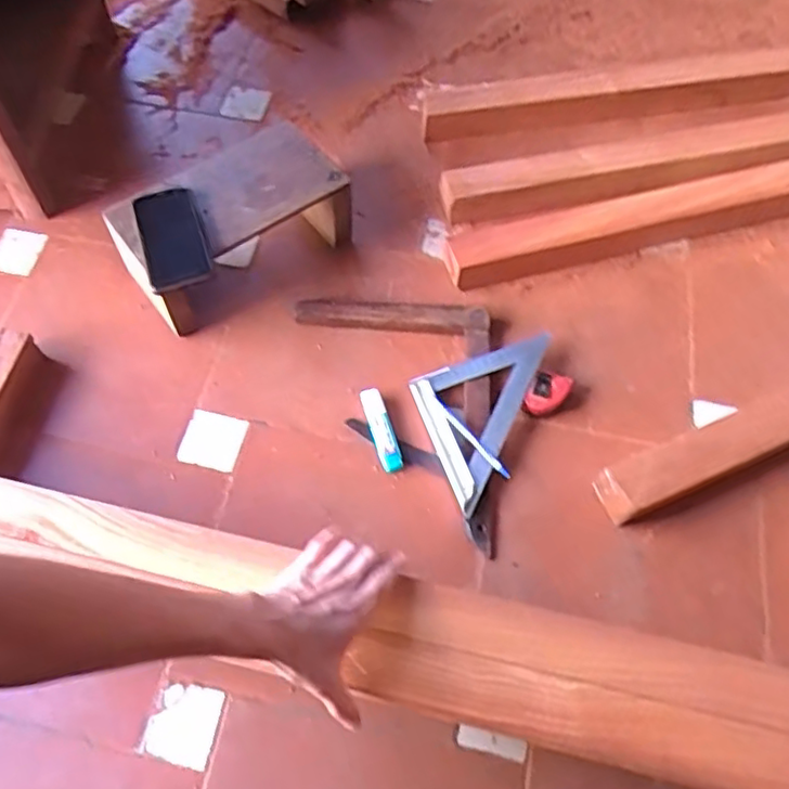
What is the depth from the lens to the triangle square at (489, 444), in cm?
84.0
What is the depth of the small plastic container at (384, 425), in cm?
82.9
